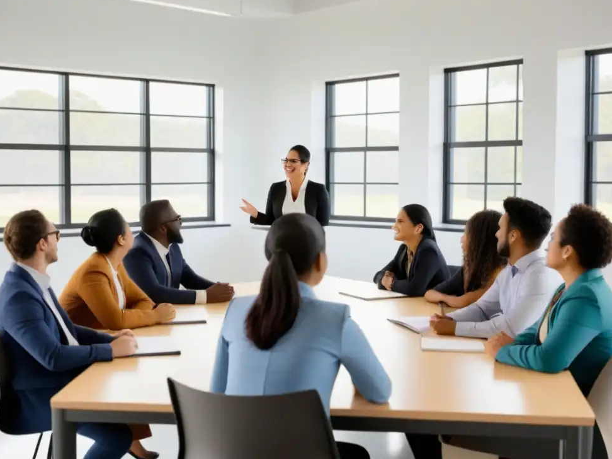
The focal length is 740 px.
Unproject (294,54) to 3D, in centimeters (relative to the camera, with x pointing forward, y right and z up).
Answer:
(821, -13, 195)

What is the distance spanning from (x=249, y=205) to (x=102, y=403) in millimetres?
3674

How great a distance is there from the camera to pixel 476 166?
7185mm

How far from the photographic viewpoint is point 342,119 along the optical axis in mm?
8221

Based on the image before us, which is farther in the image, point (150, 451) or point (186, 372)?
point (150, 451)

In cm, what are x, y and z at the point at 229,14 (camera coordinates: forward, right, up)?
(523, -54, 153)

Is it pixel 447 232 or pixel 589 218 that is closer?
pixel 589 218

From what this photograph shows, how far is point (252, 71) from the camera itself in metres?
8.47

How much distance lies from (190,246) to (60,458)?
5.90 metres

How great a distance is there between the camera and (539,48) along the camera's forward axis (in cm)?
632

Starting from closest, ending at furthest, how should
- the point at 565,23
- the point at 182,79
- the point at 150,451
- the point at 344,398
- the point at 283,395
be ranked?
the point at 283,395 < the point at 344,398 < the point at 150,451 < the point at 565,23 < the point at 182,79

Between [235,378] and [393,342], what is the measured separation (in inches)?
40.6

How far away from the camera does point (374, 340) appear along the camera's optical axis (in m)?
2.87

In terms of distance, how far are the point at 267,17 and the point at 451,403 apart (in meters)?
6.61

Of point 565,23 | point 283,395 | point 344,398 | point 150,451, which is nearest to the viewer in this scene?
point 283,395

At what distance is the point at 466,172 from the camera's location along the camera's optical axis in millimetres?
7279

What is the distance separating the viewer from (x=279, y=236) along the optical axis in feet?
6.45

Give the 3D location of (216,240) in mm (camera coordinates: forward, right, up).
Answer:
(8287, -1008, -120)

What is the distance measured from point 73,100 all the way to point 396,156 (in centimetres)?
332

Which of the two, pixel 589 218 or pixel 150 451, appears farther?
pixel 150 451

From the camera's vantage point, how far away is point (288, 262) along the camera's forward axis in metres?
1.89

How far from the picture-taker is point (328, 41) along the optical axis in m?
7.90

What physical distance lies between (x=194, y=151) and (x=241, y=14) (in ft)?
10.0
